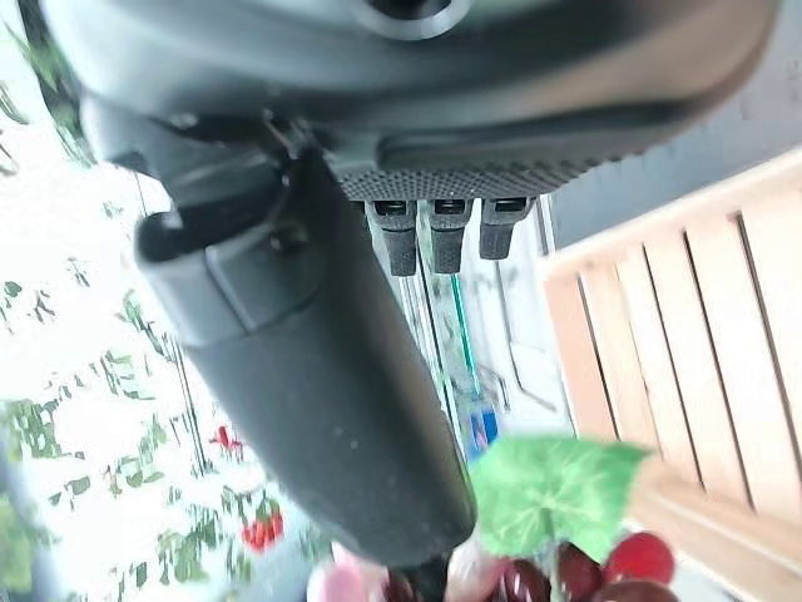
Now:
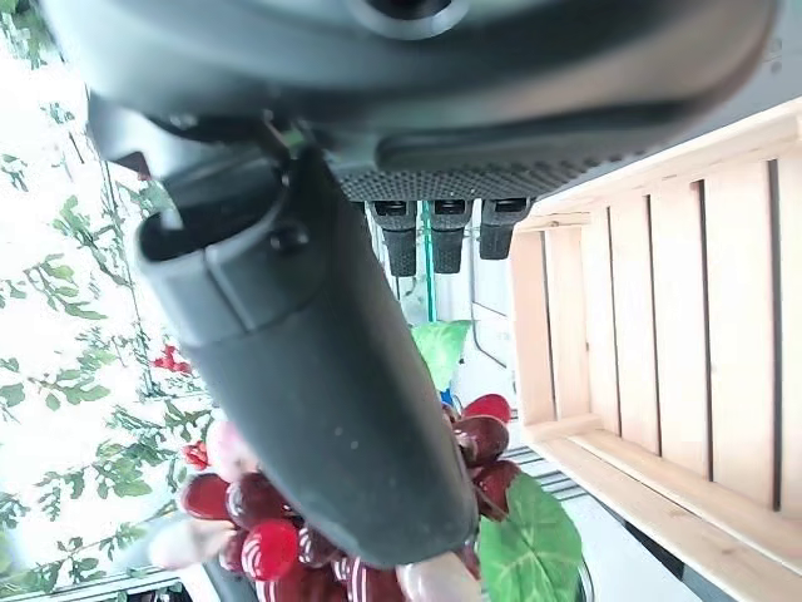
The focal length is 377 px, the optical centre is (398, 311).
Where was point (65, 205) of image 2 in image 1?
[124, 298]
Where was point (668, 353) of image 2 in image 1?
[739, 390]
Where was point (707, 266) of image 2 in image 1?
[763, 296]
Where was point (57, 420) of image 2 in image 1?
[119, 507]
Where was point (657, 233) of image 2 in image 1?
[701, 266]
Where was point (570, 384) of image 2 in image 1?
[635, 430]
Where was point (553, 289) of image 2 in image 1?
[598, 331]
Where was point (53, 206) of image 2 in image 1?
[113, 302]
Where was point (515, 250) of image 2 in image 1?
[552, 296]
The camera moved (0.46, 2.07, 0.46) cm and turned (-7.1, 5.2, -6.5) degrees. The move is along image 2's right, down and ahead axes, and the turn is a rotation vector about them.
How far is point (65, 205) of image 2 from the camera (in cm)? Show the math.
In image 1: (124, 298)
Lens distortion: small
Corrected for the turn = (124, 298) rotated by (7.1, -5.2, 6.5) degrees = (69, 212)
Disparity in y = 212 - 205 = 7 px, too small to triangulate
Estimated depth ~ 90.4 cm
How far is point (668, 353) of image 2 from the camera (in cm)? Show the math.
In image 1: (739, 390)
Lens distortion: small
Corrected for the turn = (739, 390) rotated by (7.1, -5.2, 6.5) degrees = (668, 371)
Disparity in y = 371 - 353 = 18 px
Pixels from centre = 371 - 311 = 60 px
Depth = (focal length * move down - pixels from centre * move ahead) / disparity = (377 * 2.07 - 60 * 0.46) / 18 = (780.39 - 27.6) / 18 = 752.79 / 18 = 41.8 cm
